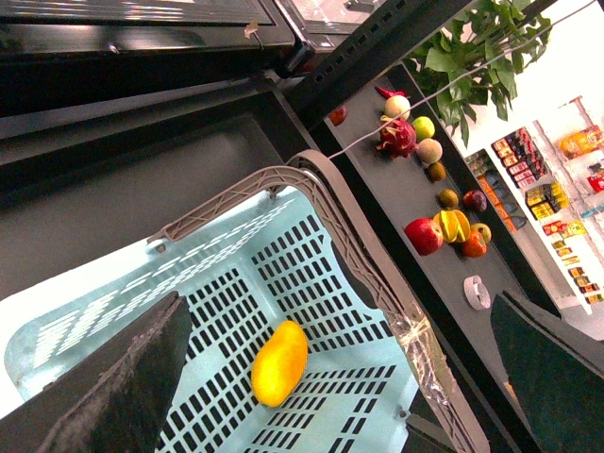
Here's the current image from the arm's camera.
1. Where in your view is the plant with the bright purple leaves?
The plant near the top right has green leaves, not purple ones.
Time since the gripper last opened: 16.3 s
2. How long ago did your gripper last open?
My gripper last opened 16.3 s ago.
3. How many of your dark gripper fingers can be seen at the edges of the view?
Two gripper fingers can be seen.
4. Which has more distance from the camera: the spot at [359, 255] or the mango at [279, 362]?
The mango
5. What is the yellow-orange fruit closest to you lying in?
A pale slotted plastic basket
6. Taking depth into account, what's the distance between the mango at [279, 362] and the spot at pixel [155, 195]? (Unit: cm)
29.3 cm
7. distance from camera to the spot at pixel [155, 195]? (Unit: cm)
54.1 cm
